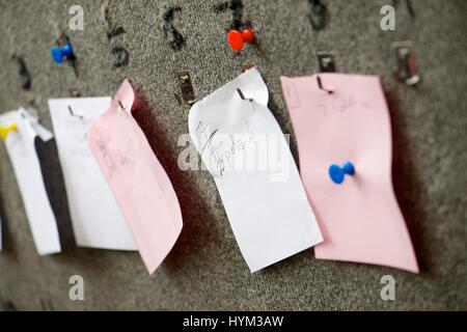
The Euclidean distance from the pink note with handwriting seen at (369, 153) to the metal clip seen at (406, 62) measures 50 millimetres.
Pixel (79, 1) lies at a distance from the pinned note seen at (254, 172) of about 161 millimetres.
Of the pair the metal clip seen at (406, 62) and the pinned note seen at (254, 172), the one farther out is the pinned note.
